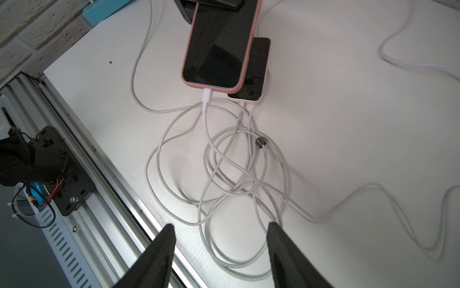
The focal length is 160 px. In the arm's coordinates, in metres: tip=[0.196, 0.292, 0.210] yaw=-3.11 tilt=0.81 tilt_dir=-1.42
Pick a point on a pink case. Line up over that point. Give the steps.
Pink case: at (219, 47)
Going straight down, the gripper lands at: (237, 213)
Error right in the picture ≈ -0.007 m
Error up in the picture ≈ 0.161 m
Picture right, in the arm's axes = (cos(yaw), sin(yaw)) = (cos(-3.11), sin(-3.11)) = (-1.000, -0.032)
Picture up, in the arm's axes = (-sin(yaw), cos(yaw)) = (0.032, -1.000)
Move = error right · picture right + error up · picture up = -0.007 · (-1.000, -0.032) + 0.161 · (0.032, -1.000) = (0.012, -0.161) m
New position = tip + move = (0.196, 0.292) + (0.012, -0.161) = (0.208, 0.131) m
Length of the move = √(0.012² + (-0.161)²) = 0.161 m
Lined up before moving (within 0.02 m)? 0.161 ≥ 0.02, so no
